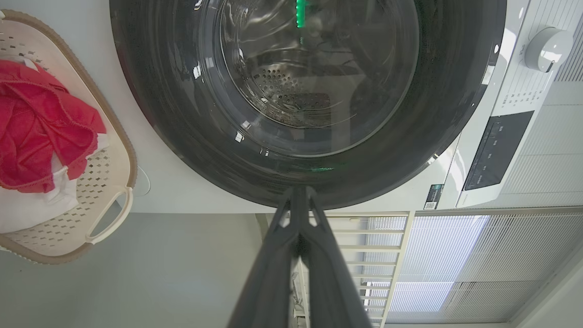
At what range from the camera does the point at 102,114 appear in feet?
1.301

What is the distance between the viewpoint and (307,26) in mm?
338

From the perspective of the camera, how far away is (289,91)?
394 millimetres

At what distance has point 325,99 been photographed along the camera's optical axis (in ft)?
1.271

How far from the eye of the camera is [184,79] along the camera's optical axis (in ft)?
1.103

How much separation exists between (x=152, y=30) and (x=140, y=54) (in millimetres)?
37

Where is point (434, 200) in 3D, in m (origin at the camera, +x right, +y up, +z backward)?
(0.270, -0.069, -0.464)

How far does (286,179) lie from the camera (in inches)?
16.32

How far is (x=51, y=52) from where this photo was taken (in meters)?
0.324

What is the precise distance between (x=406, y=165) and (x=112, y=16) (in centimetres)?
44.2

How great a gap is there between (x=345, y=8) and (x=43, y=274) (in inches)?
25.09

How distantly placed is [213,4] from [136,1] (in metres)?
0.091

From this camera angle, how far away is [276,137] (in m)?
0.416

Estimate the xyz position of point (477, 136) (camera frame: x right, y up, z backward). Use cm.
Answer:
(29.6, 4.3, -38.1)

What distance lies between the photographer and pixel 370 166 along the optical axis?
0.388 metres

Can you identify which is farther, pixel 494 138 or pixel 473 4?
pixel 494 138

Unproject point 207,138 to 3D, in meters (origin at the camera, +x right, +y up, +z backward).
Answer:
(-0.127, 0.038, -0.382)

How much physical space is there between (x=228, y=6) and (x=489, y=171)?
502 millimetres

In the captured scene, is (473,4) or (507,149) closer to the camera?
(473,4)

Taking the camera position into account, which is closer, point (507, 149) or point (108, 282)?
point (507, 149)

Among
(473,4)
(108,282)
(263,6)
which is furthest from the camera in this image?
(108,282)

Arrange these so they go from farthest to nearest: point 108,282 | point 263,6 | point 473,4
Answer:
point 108,282 → point 263,6 → point 473,4

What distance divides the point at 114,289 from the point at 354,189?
0.576m
